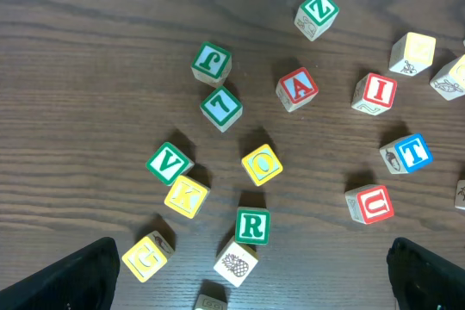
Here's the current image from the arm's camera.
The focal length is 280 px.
Q1. Counting everything to the gripper's right as seen by the camera, is the red-framed cube @ (297,89) one of the things counted?
A. yes
B. no
A1. A. yes

Q2. With y measured upward from the image's bottom edge, which of the red-framed cube @ (297,89) or the pineapple-picture cube @ (236,262) comes first when sorting by y descending?
A. the red-framed cube
B. the pineapple-picture cube
A2. A. the red-framed cube

